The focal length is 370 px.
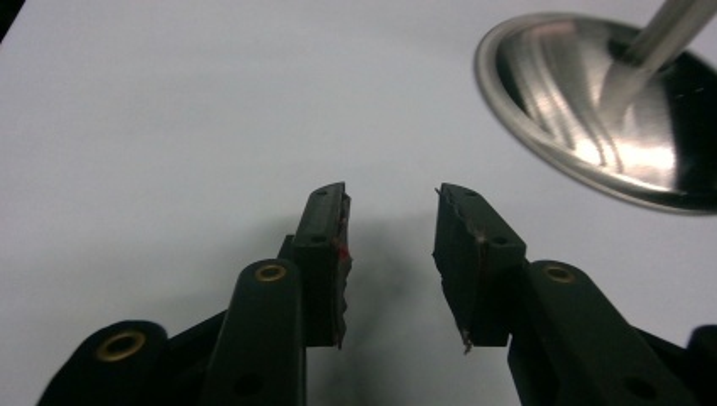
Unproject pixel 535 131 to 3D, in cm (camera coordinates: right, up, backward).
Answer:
(7.7, 3.2, -16.0)

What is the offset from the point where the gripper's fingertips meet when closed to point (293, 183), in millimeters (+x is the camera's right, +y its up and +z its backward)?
(-34, 15, -23)

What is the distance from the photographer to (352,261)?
0.12 meters

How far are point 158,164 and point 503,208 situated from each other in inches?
5.13

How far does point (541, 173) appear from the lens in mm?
152

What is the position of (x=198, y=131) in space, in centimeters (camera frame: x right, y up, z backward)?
(-6.5, 2.9, -14.8)

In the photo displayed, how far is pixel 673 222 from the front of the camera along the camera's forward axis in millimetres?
143

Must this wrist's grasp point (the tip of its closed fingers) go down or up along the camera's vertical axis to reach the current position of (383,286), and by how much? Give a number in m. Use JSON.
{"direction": "down", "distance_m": 0.019}

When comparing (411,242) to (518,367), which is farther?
(411,242)

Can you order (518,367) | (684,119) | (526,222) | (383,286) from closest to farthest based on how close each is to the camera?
1. (518,367)
2. (383,286)
3. (526,222)
4. (684,119)

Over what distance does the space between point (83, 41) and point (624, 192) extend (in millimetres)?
253

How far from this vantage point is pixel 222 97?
161 millimetres

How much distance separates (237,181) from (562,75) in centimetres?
16.6

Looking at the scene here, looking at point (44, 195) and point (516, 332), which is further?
point (44, 195)

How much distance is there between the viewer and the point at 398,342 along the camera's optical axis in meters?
0.11

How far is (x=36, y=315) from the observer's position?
0.10 metres

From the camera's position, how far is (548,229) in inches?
5.31

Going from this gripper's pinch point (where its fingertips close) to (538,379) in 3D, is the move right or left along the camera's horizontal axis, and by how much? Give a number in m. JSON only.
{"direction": "right", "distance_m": 0.019}

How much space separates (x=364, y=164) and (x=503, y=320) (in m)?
0.09

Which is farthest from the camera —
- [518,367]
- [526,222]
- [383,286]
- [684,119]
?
[684,119]

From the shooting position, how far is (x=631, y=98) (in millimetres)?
174

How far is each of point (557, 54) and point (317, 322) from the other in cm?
19.8

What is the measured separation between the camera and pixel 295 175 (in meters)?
0.14

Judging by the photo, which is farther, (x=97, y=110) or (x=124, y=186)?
(x=97, y=110)

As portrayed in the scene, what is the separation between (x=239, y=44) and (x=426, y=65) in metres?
0.10

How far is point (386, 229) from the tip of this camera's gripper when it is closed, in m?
0.01

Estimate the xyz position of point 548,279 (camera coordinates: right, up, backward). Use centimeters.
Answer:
(3.4, -1.4, -6.5)
